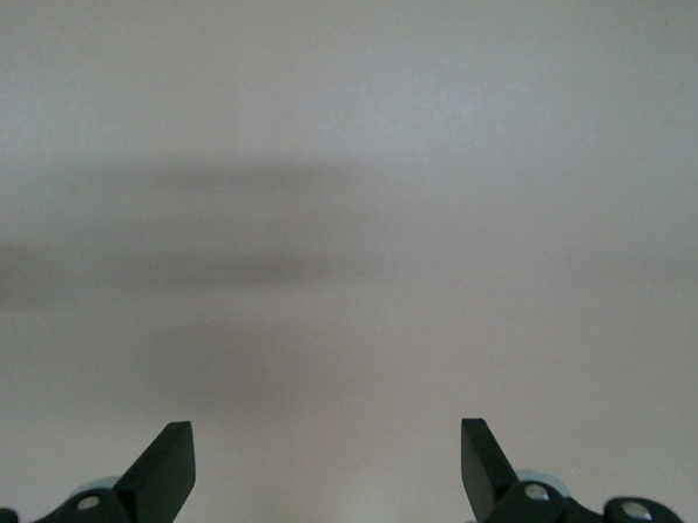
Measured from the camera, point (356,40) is 46cm away.
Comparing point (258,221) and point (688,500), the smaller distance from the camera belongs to point (258,221).
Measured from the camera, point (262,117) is 48cm away.
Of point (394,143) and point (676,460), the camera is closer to point (394,143).
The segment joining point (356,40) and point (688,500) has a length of 74cm.
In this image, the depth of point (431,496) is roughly 61cm.
